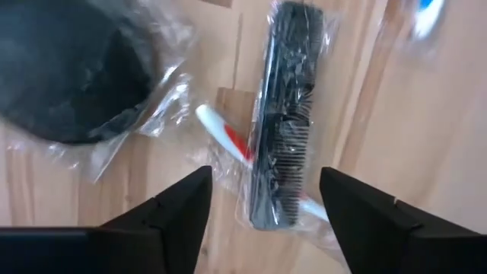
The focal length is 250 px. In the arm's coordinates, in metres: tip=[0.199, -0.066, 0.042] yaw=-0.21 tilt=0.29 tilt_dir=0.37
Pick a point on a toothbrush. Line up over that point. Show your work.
Toothbrush: at (224, 137)
Where the gripper would land: (251, 164)
Offset right in the picture ≈ -0.015 m
Offset up in the picture ≈ 0.015 m
Picture right, in the arm's axes = (cos(yaw), sin(yaw)) = (cos(-0.21), sin(-0.21)) = (0.978, -0.208)
Picture up, in the arm's axes = (-sin(yaw), cos(yaw)) = (0.208, 0.978)
Move = offset right * picture right + offset up * picture up = -0.015 * (0.978, -0.208) + 0.015 * (0.208, 0.978) = (-0.012, 0.018) m
Target = tip + move = (0.199, -0.066) + (-0.012, 0.018) = (0.187, -0.048) m
Length of the move = sqrt((-0.012)^2 + 0.018^2) = 0.022 m
Lined up to begin with (within 0.02 m)? 0.022 >= 0.02, so no
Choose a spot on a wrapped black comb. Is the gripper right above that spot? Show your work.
Wrapped black comb: at (281, 122)
Where the gripper would land: (251, 164)
Offset right in the picture ≈ 0.017 m
Offset up in the picture ≈ 0.023 m
Picture right, in the arm's axes = (cos(yaw), sin(yaw)) = (cos(-0.21), sin(-0.21)) = (0.978, -0.208)
Picture up, in the arm's axes = (-sin(yaw), cos(yaw)) = (0.208, 0.978)
Move = offset right * picture right + offset up * picture up = 0.017 * (0.978, -0.208) + 0.023 * (0.208, 0.978) = (0.021, 0.019) m
Target = tip + move = (0.199, -0.066) + (0.021, 0.019) = (0.220, -0.047) m
Length of the move = sqrt(0.021^2 + 0.019^2) = 0.028 m
Lined up (within 0.02 m)? 0.028 >= 0.02, so no
